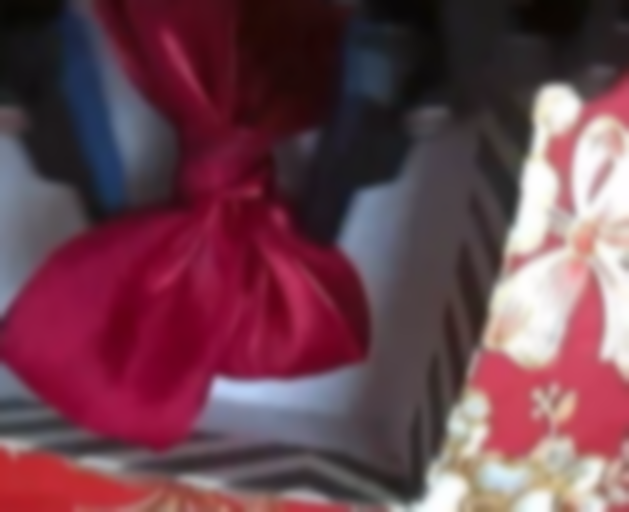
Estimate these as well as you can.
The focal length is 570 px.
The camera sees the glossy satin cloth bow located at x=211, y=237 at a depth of 4.3in.
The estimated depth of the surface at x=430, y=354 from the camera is 4.8in.
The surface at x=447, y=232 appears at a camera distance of 4.7in.
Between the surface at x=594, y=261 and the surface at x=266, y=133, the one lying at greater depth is the surface at x=594, y=261.
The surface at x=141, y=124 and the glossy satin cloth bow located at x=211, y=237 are 1.6in apart.
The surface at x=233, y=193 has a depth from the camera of 4.4in.
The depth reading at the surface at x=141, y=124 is 5.1in.
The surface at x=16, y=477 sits 6.0in from the camera.
